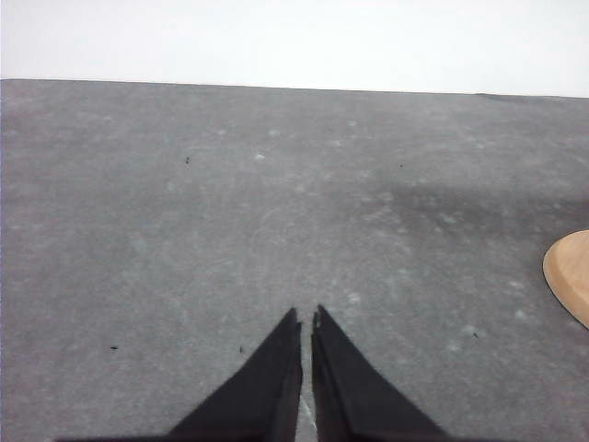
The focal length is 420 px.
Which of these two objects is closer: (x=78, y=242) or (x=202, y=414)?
(x=202, y=414)

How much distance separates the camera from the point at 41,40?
633 mm

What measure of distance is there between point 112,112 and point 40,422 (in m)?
0.450

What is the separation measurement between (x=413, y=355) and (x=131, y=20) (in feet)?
2.052

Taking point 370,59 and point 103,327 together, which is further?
point 370,59

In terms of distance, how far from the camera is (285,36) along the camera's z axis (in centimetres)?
65.7

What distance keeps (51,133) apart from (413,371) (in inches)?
18.82

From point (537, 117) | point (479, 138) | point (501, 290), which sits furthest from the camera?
point (537, 117)

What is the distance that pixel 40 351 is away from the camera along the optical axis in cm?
24.2

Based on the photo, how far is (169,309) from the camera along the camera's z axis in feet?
0.901

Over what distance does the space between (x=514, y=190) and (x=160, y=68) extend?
0.547 meters

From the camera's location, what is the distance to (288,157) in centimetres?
48.1

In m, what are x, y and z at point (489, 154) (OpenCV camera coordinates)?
(0.226, -0.082, 0.519)

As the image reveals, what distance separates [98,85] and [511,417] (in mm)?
689

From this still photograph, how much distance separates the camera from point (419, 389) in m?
0.235

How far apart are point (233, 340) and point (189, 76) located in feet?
1.775

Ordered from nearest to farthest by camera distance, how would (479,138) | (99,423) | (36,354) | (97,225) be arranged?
(99,423)
(36,354)
(97,225)
(479,138)

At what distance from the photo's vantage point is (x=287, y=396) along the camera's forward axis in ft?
0.283

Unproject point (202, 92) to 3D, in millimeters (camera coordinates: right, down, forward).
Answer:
(-162, -200, 655)

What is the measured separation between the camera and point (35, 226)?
13.46 inches

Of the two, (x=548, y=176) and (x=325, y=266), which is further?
(x=548, y=176)

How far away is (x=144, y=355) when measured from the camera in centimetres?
24.4

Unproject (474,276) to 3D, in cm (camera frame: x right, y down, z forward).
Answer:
(12.8, 4.3, 32.0)
